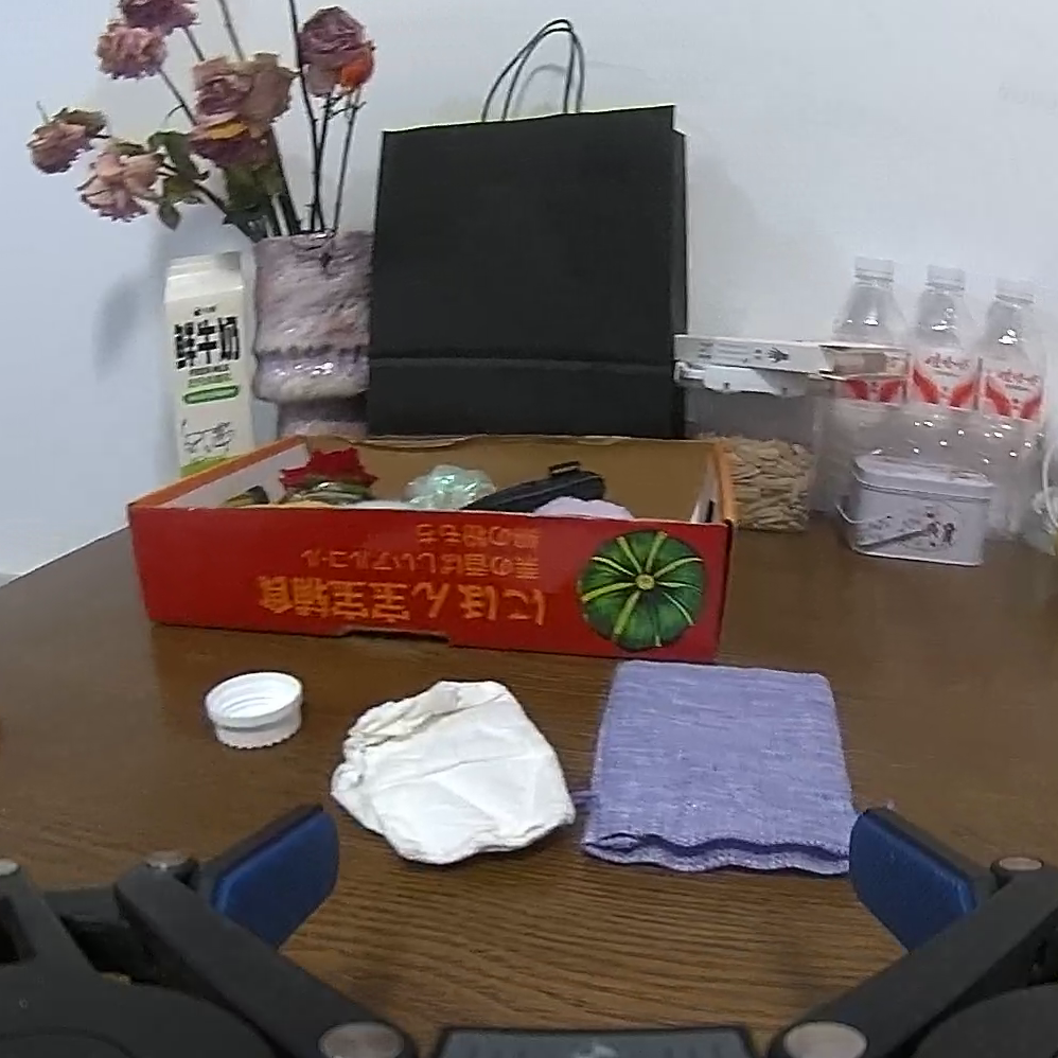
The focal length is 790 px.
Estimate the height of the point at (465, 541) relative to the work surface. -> 57 millimetres.
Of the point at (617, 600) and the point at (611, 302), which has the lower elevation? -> The point at (617, 600).
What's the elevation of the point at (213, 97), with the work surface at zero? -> 348 millimetres.
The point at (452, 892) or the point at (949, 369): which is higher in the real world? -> The point at (949, 369).
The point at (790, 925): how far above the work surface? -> 0 millimetres.
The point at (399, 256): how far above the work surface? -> 210 millimetres.
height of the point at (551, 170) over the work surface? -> 272 millimetres.
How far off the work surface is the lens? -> 161 millimetres.
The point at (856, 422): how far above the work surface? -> 85 millimetres.
